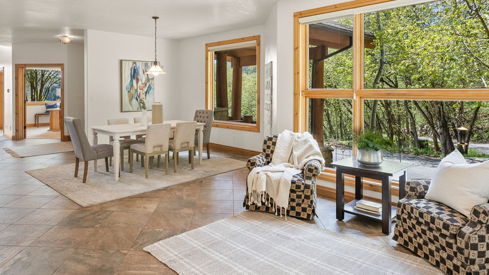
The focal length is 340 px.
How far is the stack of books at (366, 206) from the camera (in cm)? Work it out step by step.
Endpoints: (355, 203), (381, 210)
Real size ≈ 27.3 cm
Size in the image = sqrt((381 - 355)^2 + (210 - 203)^2) = 27 px
Depth = focal length * real size / size in the image = 340 * 27.3 / 27 = 343.8 cm
